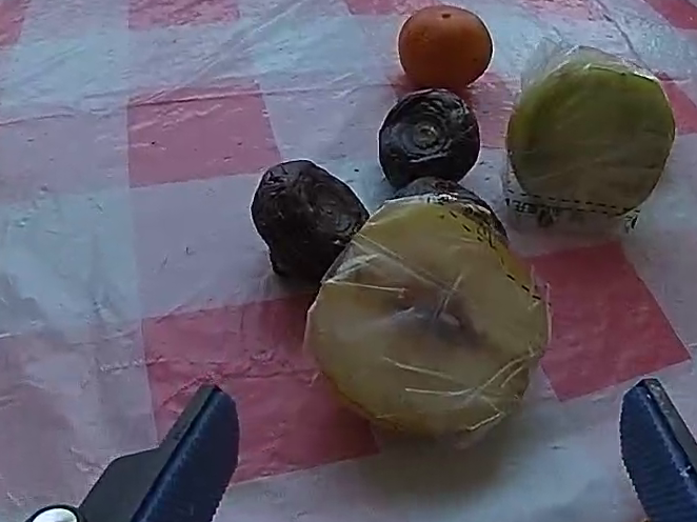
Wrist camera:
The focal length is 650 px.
Query: Should the photographer's focus distance for the plastic-wrapped yellow-brown half fruit at (431, 322) be set nearer or farther compared with that for the smaller orange at (442, 46)?
Result: nearer
Query: If a spotlight sweeping sideways lit the smaller orange at (442, 46) first and then the green fruit at (589, 142), which way was it moving, left or right?
Result: right
Query: A vertical partition drawn in the image halfway between the green fruit at (589, 142) and the plastic-wrapped yellow-brown half fruit at (431, 322) splits the picture in two. Which part holds the plastic-wrapped yellow-brown half fruit at (431, 322): left or right?
Result: left
Query: Suppose you skip the smaller orange at (442, 46) except when it is nearer the camera than the plastic-wrapped yellow-brown half fruit at (431, 322). Do you skip the smaller orange at (442, 46)?
Result: yes
